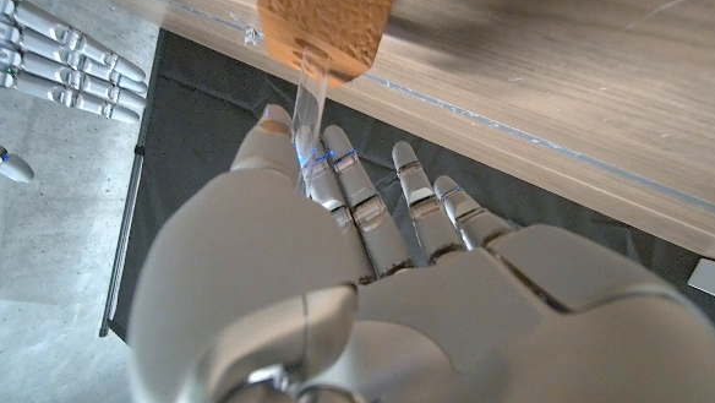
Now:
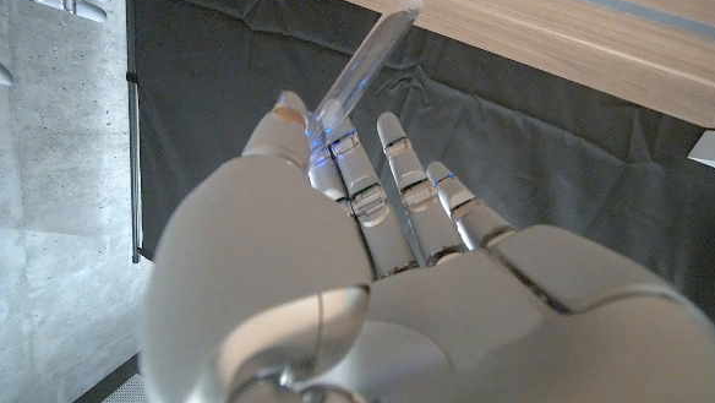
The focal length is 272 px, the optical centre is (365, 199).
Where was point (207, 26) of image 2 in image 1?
[218, 113]
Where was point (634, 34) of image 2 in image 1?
[617, 184]
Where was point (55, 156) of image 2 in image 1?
[44, 221]
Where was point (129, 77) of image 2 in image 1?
[137, 150]
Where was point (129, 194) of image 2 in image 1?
[112, 260]
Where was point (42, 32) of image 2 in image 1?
[63, 109]
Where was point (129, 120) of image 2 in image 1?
[128, 188]
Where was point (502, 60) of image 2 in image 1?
[492, 171]
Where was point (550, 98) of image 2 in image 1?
[541, 211]
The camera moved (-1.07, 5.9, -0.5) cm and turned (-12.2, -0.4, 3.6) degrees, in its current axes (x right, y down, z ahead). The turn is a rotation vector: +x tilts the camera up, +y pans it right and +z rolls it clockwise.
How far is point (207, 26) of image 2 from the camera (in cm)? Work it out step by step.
Match in image 1: (218, 113)
Lens distortion: small, but non-square pixels can throw off triangulation
Depth ≈ 66.0 cm
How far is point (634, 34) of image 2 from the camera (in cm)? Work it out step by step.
Match in image 1: (617, 184)
Lens distortion: small, but non-square pixels can throw off triangulation
Depth ≈ 25.9 cm
